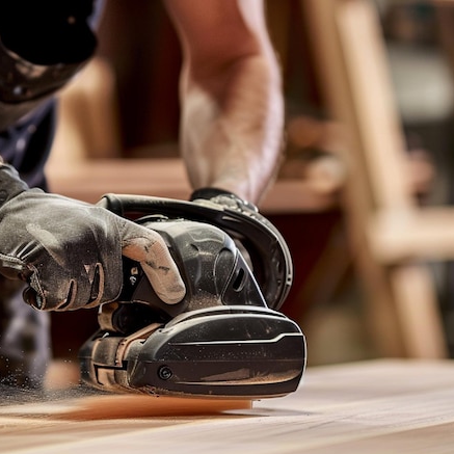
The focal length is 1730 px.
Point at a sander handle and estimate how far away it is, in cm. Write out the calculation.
Location: (233, 224)
Opposite edges: (104, 195), (291, 266)
Apparent size = √((291 − 104)² + (266 − 195)²) = 200 px
True size ≈ 18.1 cm
Depth = focal length × true size ÷ apparent size = 1730 × 18.1 ÷ 200 = 156.6 cm
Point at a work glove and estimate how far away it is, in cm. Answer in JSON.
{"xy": [60, 244], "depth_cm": 137.1}
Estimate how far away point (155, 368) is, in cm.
142.1
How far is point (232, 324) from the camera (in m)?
1.45
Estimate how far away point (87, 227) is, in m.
1.38
